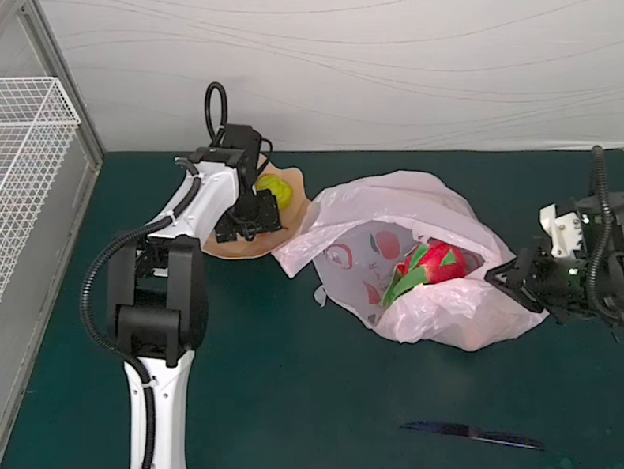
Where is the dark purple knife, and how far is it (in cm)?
(452, 429), 87.3 cm
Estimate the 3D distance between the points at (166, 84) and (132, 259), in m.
0.62
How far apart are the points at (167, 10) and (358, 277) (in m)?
0.58
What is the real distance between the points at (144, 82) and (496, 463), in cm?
92.1
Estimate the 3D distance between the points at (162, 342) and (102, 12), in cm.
67.1
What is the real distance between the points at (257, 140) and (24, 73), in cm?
45.5
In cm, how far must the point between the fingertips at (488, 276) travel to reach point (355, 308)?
23.8
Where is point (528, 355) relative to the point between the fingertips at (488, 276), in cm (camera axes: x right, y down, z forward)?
11.3, 15.5, 19.6
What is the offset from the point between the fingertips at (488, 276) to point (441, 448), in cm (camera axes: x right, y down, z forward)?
-4.6, 26.8, 10.0
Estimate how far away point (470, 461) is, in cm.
85.2
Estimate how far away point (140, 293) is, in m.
0.63
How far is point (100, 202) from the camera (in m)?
1.19
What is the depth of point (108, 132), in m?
1.23
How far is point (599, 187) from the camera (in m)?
0.57
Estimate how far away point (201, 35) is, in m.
1.05
